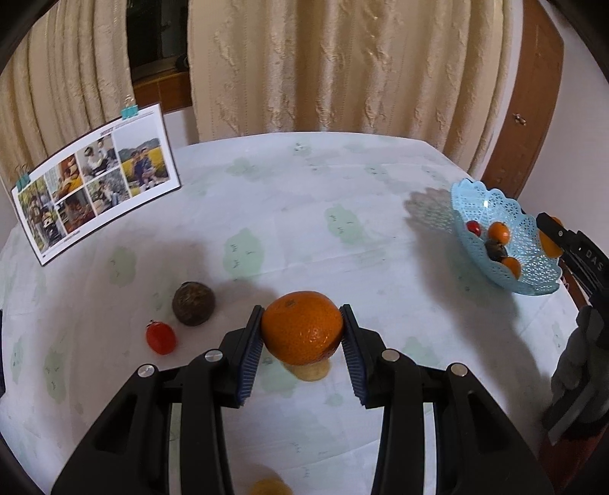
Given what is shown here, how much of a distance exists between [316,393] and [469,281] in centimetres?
21.5

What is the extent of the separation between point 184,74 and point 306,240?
2.025 ft

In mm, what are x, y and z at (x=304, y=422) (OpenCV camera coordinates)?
(2, 124, 137)

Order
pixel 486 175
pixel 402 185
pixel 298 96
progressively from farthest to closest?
1. pixel 486 175
2. pixel 298 96
3. pixel 402 185

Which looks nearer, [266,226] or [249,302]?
[249,302]

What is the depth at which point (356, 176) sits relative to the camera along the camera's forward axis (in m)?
0.36

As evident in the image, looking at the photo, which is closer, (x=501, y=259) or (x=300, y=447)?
(x=300, y=447)

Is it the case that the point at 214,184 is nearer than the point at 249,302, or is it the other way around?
the point at 249,302

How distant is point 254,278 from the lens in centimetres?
22.1

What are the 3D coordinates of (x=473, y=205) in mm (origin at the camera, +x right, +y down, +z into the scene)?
(273, -73, 296)

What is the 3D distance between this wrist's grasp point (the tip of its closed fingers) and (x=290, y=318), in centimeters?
3.8

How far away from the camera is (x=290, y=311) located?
0.10 metres

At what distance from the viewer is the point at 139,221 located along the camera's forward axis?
26.9 cm

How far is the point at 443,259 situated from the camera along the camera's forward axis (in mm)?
249

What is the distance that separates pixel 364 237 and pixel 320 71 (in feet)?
1.60

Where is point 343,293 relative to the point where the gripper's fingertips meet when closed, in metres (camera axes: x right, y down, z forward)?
(0.039, 0.004, 0.083)

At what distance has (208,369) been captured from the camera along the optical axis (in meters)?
0.07

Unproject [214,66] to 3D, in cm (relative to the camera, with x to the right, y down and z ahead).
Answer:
(-22.5, -47.6, 42.9)

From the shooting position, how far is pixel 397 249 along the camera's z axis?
0.26 meters

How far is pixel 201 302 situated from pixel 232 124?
57.9 cm

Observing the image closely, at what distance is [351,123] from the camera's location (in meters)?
0.65

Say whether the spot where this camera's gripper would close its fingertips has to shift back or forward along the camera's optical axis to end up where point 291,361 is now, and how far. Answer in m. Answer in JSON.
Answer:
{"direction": "back", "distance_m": 0.037}

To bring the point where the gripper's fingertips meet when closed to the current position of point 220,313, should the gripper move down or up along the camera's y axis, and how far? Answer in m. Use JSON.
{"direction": "down", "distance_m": 0.020}

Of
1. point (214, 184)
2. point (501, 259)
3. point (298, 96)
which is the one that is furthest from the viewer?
point (298, 96)

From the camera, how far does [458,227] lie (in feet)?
0.77

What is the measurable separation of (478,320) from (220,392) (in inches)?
10.02

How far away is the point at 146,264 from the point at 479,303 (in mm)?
381
